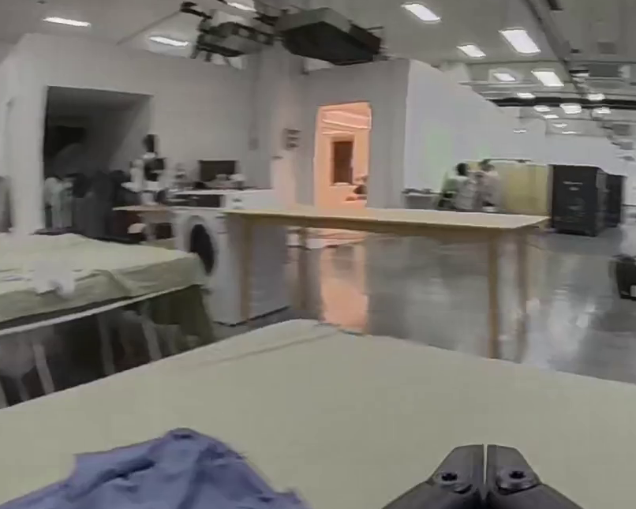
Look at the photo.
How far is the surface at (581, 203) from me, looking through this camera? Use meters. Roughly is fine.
~7.0 m.

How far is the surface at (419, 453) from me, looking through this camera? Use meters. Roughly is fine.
~0.7 m.

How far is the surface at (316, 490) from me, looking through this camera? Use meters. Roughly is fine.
~0.6 m.

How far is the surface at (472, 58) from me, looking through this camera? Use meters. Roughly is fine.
~8.3 m.

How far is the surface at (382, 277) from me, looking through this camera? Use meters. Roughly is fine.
~4.7 m.

